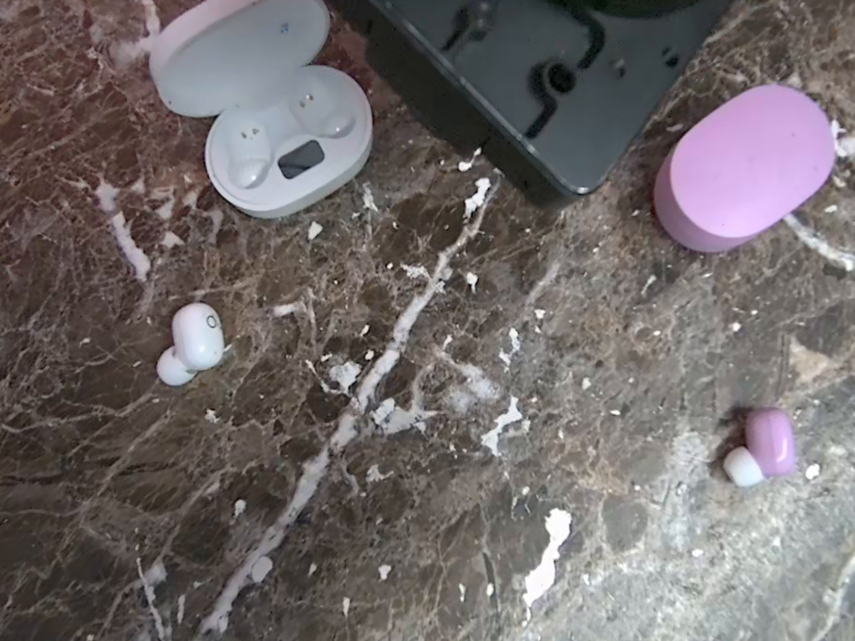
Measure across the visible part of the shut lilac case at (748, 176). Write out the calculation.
Real span ≈ 4.1 cm
Opposite edges: (704, 117), (780, 220)
Span in the image = √((780 - 704)² + (220 - 117)²) = 128 px
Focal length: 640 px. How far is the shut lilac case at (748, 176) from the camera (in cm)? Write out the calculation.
Depth = focal length · real span / span in the image = 640 · 4.1 / 128 = 20.5 cm
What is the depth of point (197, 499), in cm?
21.9
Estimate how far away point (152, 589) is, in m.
0.21
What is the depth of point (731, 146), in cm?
21.2
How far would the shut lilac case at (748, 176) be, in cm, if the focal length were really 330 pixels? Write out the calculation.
Depth = focal length · real span / span in the image = 330 · 4.1 / 128 = 10.6 cm
